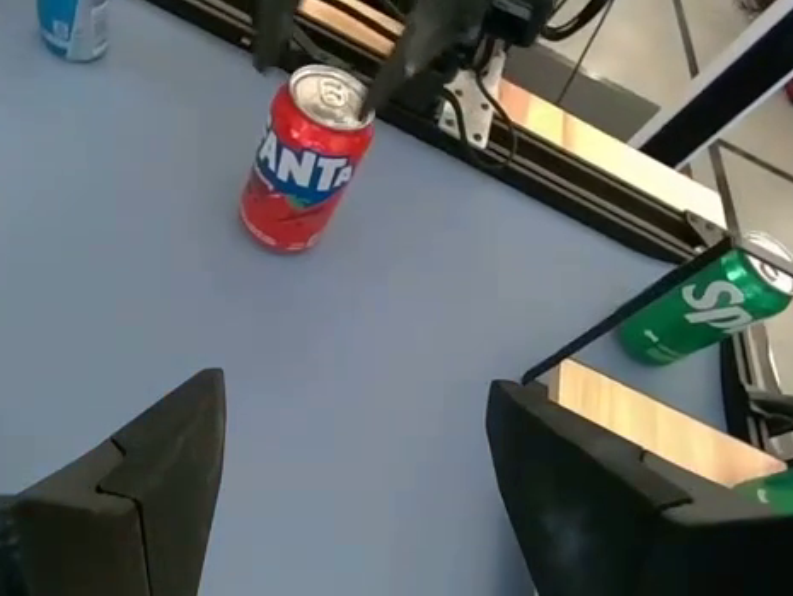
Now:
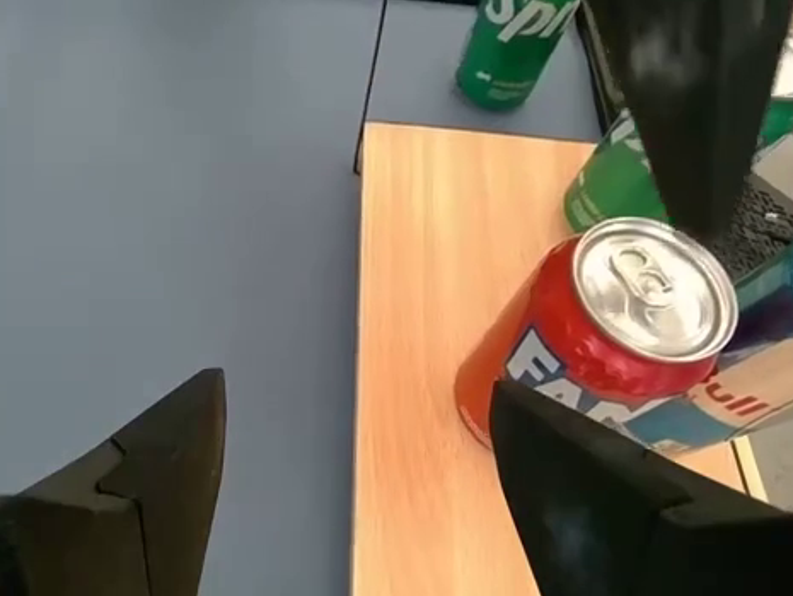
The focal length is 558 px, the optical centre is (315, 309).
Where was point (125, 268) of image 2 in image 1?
[308, 421]
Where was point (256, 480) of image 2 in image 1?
out of view
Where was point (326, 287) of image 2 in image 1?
[487, 502]
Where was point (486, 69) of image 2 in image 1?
[656, 331]
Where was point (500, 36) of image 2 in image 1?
[688, 316]
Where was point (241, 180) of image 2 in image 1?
[423, 359]
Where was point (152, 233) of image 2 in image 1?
[338, 389]
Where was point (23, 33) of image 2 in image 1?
[243, 130]
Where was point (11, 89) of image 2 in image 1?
[225, 185]
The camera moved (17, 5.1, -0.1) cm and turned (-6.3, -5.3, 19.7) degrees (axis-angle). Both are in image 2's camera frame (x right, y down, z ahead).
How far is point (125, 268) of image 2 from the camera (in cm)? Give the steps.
Same point in image 1: (308, 421)
Lens distortion: small
Corrected for the turn = (308, 421) rotated by (6.3, 5.3, -19.7) degrees = (386, 347)
Parallax in x = 386 − 125 = 261 px
Pixels from centre = 386 − 315 = 71 px
Depth = (focal length × move right − pixels from centre × move ahead) ÷ parallax = (558 × 17 − 71 × (-0.1)) ÷ 261 = (9486 − (-7.1)) ÷ 261 = 9493.1 ÷ 261 = 36.4 cm
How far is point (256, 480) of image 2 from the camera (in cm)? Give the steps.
Same point in image 1: out of view, so can't triangulate
Estimated depth ≈ 30.4 cm
